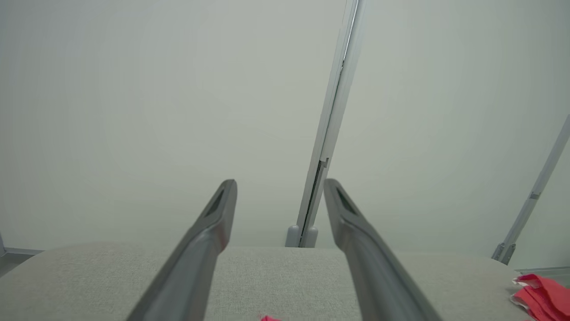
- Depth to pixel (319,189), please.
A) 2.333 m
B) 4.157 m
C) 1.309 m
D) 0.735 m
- D
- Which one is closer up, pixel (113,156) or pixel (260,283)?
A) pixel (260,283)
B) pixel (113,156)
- A
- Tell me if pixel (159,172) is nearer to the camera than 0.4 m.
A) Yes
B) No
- B
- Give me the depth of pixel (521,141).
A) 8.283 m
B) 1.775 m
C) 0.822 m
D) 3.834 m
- C
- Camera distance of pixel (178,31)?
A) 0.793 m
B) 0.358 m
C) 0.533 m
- C
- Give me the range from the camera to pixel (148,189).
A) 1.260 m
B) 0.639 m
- B
